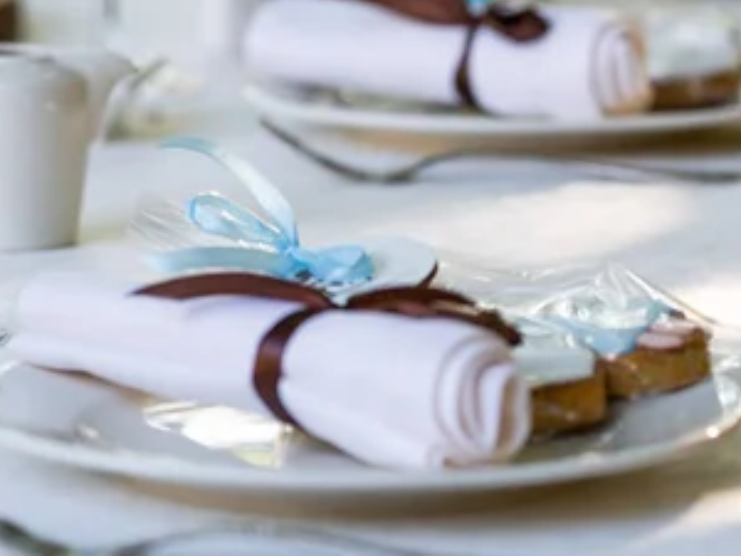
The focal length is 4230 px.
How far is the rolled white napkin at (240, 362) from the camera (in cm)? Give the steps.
Edge pixels: (11, 346), (530, 405)
Physical size ≈ 13.0 cm
Apparent size = √((530 - 11)² + (405 - 346)²) = 522 px
Depth = focal length × physical size / apparent size = 4230 × 13.0 / 522 = 105.3 cm
